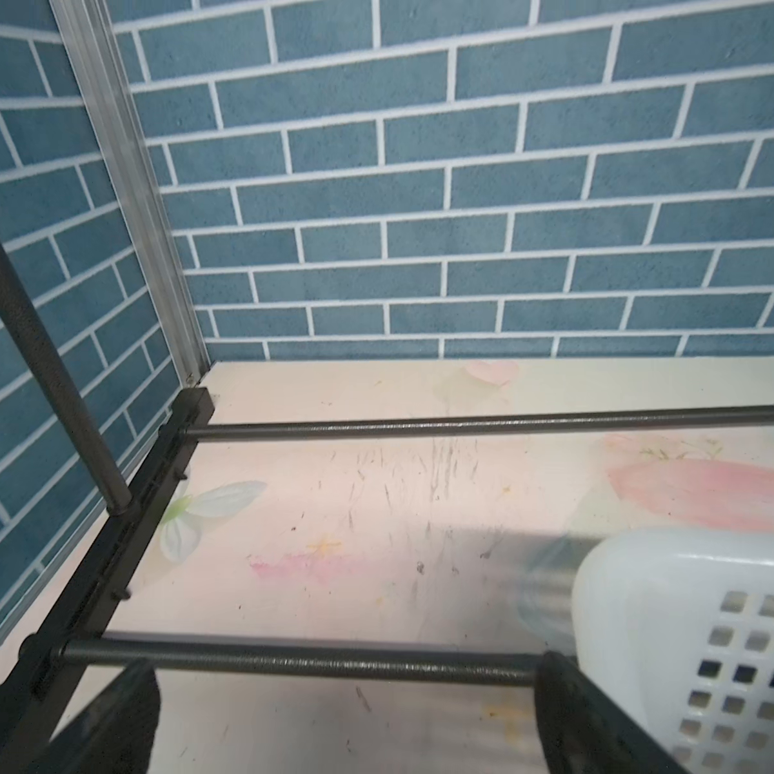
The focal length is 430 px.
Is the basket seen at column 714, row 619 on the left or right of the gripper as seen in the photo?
right
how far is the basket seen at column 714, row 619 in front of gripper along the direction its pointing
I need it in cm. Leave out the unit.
3.2
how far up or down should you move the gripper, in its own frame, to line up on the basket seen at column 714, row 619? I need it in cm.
down by 2.7
